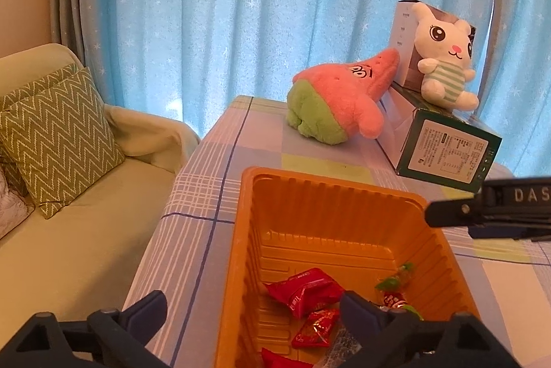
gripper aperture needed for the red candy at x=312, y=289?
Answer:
1.4 inches
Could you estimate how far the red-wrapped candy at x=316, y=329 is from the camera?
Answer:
9.0 inches
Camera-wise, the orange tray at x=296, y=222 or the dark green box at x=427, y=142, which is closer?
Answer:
The orange tray
